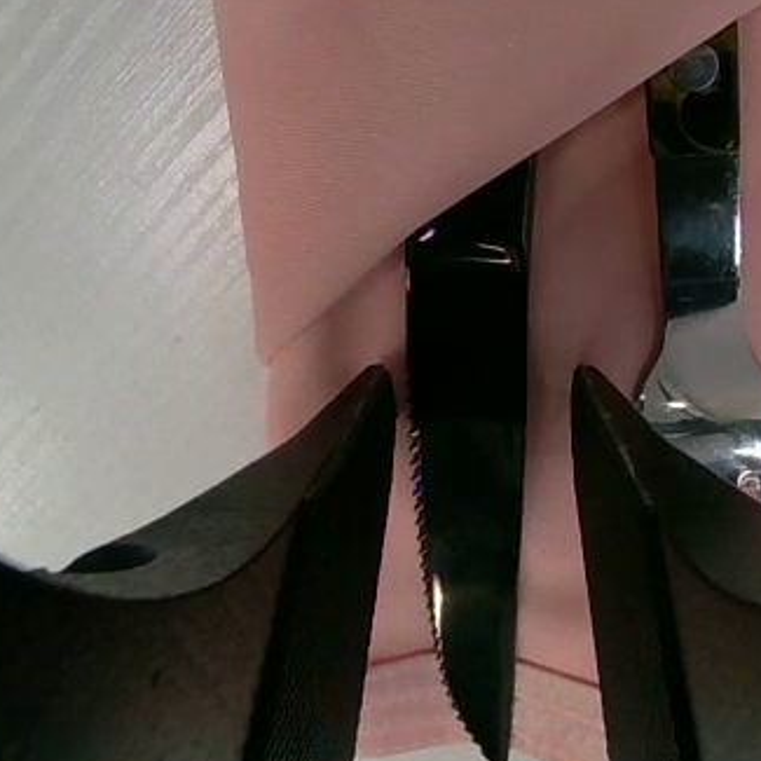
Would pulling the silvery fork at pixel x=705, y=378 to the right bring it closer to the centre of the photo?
no
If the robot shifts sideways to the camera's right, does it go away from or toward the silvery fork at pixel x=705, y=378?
toward
